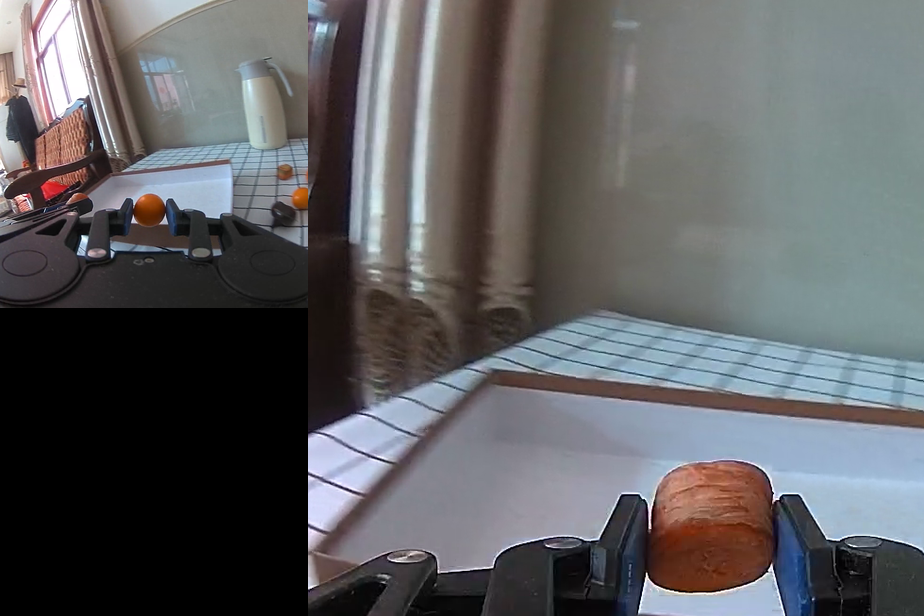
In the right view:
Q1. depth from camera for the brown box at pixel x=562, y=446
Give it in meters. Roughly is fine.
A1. Roughly 0.40 meters

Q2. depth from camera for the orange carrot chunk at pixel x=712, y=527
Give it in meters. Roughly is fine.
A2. Roughly 0.13 meters

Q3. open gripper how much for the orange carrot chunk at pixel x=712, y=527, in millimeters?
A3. Roughly 23 millimeters

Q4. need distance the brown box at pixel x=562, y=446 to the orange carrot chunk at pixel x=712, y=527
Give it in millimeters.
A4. Roughly 285 millimeters

